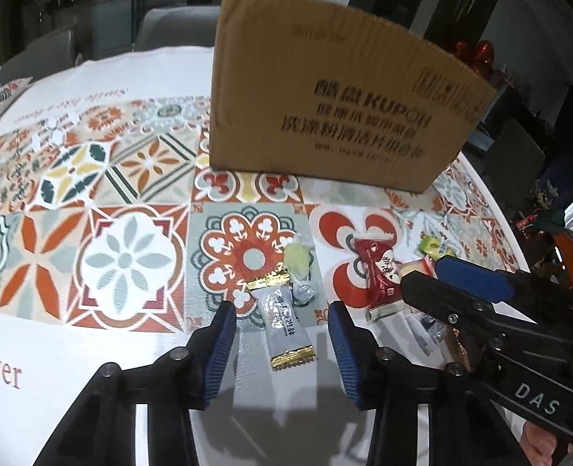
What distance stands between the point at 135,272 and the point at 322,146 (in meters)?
0.167

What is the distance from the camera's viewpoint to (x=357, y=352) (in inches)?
3.19

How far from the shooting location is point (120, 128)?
220 mm

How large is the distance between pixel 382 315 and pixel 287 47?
18.7cm

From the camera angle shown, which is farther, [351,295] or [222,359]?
[351,295]

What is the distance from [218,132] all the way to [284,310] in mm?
132

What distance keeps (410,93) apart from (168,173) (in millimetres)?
205

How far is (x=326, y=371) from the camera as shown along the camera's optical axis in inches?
5.28

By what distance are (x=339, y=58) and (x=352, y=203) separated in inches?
5.02

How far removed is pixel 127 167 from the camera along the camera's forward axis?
18.8 centimetres

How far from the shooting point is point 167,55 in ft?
1.250

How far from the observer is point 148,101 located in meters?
0.258

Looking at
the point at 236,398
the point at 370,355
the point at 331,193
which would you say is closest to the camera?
the point at 370,355

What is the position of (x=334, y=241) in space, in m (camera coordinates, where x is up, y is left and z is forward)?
(-0.007, -0.037, 0.191)

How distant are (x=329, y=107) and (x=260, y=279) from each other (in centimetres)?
12.7

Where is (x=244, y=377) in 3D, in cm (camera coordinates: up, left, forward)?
(-8.2, 2.4, 12.3)

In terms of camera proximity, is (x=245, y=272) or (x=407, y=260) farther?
(x=407, y=260)

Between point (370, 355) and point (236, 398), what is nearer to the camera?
point (370, 355)

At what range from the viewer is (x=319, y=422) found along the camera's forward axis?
11.5 cm

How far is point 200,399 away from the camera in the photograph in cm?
6.3

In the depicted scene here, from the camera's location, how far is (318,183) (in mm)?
224

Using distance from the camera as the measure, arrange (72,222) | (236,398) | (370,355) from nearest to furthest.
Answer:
(370,355) < (236,398) < (72,222)

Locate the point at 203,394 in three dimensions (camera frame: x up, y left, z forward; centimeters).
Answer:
(-5.2, 2.7, 6.5)
